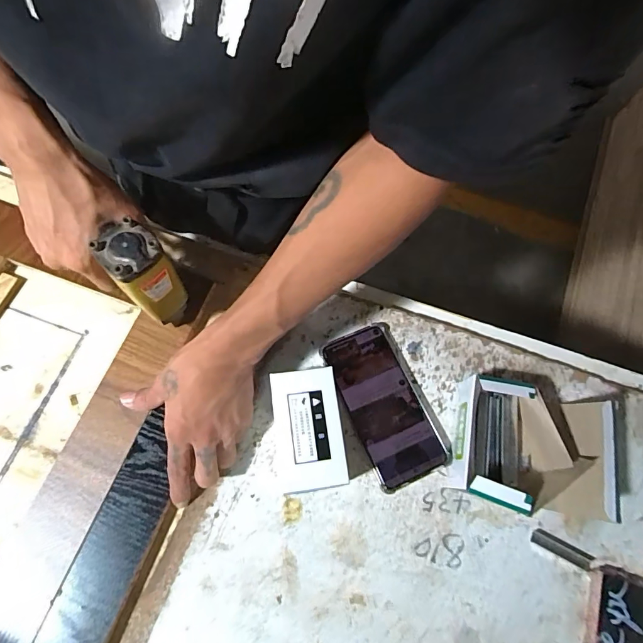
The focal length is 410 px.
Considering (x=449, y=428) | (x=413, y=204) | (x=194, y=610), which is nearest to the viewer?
(x=413, y=204)

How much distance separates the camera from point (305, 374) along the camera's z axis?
400 mm

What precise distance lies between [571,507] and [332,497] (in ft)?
0.774

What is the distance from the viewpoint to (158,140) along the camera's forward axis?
0.284 meters

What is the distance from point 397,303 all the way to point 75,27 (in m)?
0.388

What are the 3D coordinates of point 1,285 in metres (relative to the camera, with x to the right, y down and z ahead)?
(-0.359, -0.040, 0.464)

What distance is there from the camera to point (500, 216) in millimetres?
1633

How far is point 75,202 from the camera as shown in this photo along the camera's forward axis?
0.319 metres

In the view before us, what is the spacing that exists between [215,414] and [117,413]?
4.68 inches

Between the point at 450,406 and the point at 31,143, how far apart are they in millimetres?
438

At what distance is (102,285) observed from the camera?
0.367 m

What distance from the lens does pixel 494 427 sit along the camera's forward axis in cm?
42.4

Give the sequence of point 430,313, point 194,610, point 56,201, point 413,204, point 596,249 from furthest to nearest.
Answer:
point 596,249, point 430,313, point 194,610, point 56,201, point 413,204

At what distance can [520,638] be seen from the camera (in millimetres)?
375

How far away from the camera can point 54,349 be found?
0.449 meters

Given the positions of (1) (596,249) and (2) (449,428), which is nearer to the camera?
(2) (449,428)

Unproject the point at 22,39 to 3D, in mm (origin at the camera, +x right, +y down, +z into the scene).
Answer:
(-164, -155, 228)

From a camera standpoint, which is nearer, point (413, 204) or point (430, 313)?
point (413, 204)

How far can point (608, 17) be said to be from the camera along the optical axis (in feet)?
0.569

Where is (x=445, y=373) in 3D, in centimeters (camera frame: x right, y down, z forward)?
(13.8, 5.8, 46.0)

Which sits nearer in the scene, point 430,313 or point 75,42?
point 75,42

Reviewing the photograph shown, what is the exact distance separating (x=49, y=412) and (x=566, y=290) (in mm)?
1389

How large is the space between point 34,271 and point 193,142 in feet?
1.061
